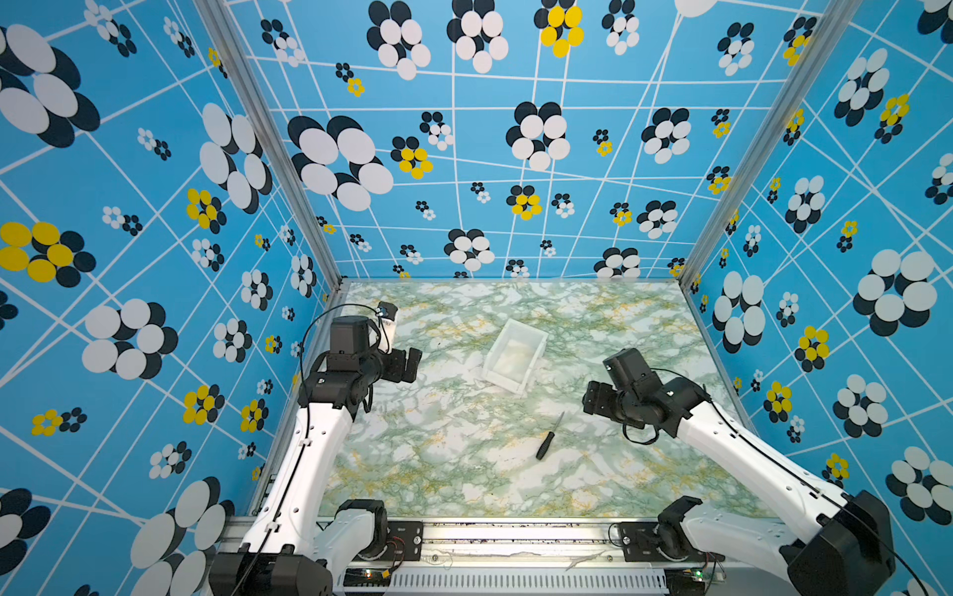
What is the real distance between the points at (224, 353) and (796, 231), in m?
1.27
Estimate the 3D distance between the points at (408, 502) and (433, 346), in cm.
41.3
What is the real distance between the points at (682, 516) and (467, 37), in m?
1.01
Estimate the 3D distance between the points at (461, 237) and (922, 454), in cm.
105.9
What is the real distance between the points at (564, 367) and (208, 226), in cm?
87.7
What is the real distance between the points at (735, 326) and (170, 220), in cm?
130.7
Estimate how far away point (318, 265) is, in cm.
117.4
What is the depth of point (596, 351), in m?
1.05
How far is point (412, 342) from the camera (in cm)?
107.3
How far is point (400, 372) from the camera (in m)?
0.69
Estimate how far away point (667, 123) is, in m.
0.87
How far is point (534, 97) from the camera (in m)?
0.84
